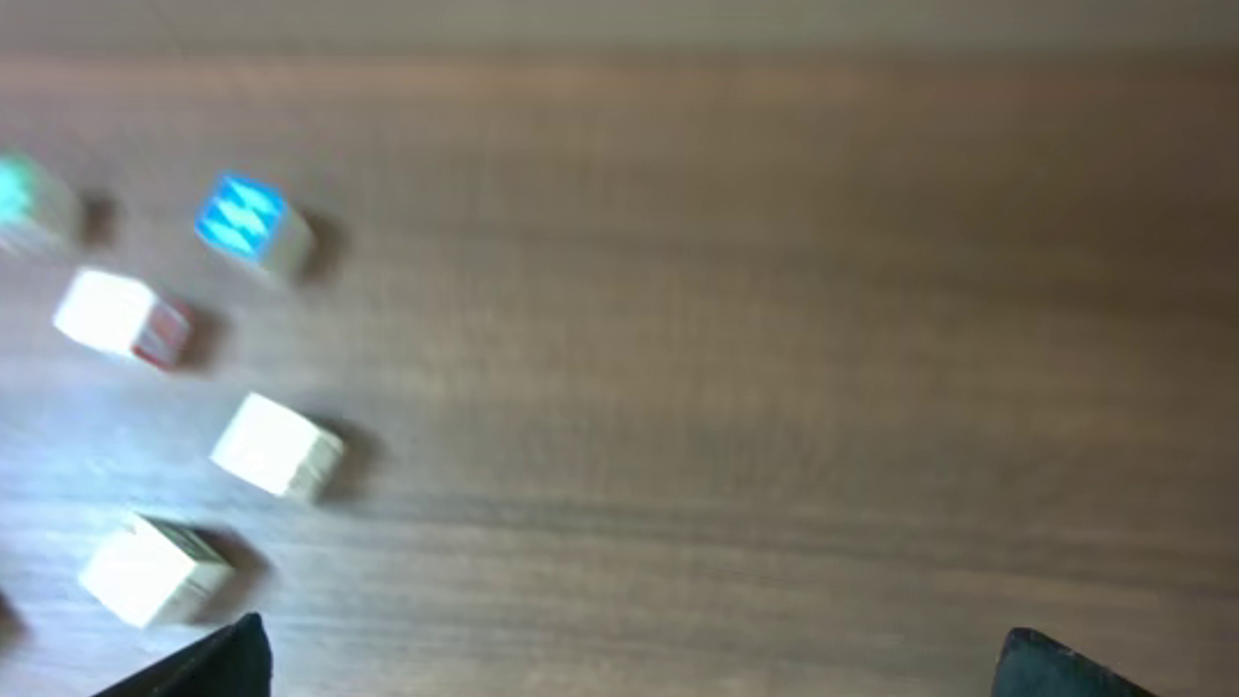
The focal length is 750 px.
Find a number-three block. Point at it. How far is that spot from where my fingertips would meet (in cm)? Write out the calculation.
Where the fingertips would meet: at (630, 664), depth ≈ 9.5 cm
Number-three block: at (251, 225), depth ≈ 32.1 cm
Forward = object depth - fingertip depth = 32.1 - 9.5 = 22.6 cm
Right of the fingertips ≈ -16.4 cm
Down from the fingertips ≈ -10.5 cm
Distance = √(forward² + right² + down²) = √(22.6² + (-16.4)² + (-10.5)²) = 29.8 cm
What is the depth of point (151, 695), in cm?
7.2
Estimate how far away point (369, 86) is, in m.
0.380
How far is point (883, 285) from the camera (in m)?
0.339
